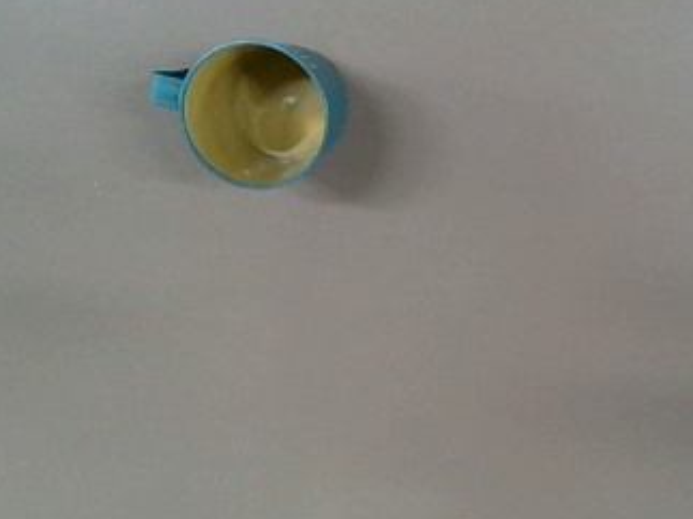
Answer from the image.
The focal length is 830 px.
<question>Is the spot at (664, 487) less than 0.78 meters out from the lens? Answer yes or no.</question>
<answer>Yes.</answer>
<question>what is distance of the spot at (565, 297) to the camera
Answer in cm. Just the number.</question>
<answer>55.5</answer>
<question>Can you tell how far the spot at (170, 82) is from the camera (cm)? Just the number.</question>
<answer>47.7</answer>
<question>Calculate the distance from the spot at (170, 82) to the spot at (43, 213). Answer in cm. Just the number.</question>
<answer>17.6</answer>
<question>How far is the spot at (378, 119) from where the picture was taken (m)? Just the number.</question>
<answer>0.544</answer>
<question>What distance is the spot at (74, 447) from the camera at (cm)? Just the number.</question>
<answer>64.1</answer>
